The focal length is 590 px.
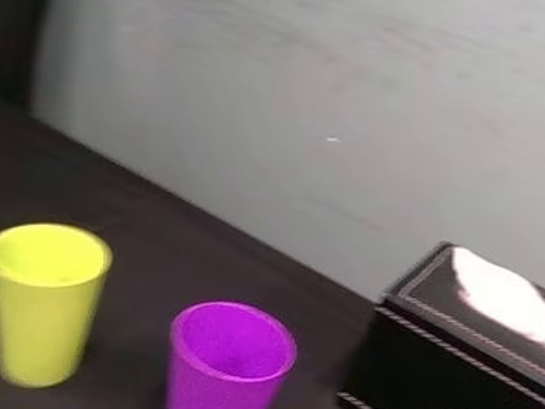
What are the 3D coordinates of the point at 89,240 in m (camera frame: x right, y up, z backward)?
(-0.110, -0.022, -0.351)

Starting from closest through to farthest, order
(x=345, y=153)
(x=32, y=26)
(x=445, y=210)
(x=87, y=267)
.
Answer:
(x=87, y=267), (x=445, y=210), (x=345, y=153), (x=32, y=26)

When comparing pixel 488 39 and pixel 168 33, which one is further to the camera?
pixel 168 33

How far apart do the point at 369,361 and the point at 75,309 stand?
0.606ft

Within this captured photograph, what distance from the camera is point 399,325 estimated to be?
14.09 inches

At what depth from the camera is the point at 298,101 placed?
81.8 cm

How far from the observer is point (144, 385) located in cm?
36.7

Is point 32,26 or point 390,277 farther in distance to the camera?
point 32,26

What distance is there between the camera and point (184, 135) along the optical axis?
36.92 inches

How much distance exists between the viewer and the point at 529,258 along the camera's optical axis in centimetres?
70.0

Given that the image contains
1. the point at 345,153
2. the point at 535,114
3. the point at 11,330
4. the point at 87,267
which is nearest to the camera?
the point at 11,330

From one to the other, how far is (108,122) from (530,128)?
672mm

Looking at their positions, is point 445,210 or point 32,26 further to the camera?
point 32,26

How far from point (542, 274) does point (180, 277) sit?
17.68 inches

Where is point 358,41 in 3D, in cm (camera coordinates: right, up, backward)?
(10.8, 20.4, -75.7)

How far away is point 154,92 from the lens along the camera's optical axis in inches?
37.42

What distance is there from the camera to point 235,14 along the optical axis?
844 mm

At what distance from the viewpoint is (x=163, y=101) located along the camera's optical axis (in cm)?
94.5

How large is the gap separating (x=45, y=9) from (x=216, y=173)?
13.61 inches

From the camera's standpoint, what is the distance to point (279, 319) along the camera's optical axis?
471 mm

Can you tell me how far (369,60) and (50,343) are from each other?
558 mm

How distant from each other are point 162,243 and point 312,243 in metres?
0.362

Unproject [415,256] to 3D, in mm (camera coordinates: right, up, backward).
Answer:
(188, -70, -775)
